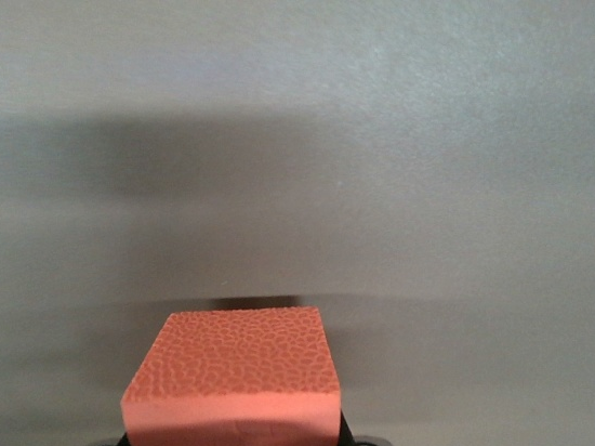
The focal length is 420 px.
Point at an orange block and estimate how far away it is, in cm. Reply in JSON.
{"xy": [232, 405], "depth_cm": 11.4}
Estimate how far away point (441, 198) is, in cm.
16.9
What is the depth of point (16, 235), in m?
0.176
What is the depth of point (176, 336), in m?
0.148
